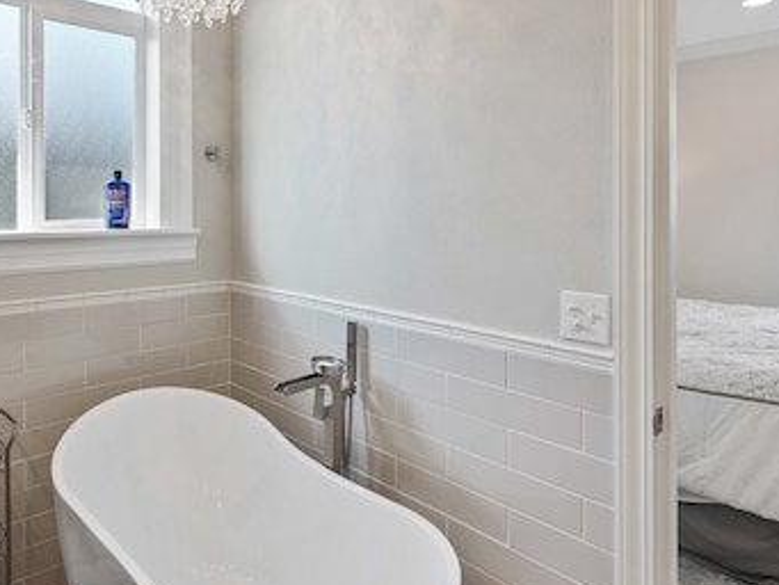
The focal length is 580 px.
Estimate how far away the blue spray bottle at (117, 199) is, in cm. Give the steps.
Edges: (118, 169), (117, 229)
Actual size ≈ 22.7 cm
Apparent size = sqrt((118 - 117)^2 + (229 - 169)^2) = 60 px
Depth = focal length * actual size / apparent size = 580 * 22.7 / 60 = 219.4 cm
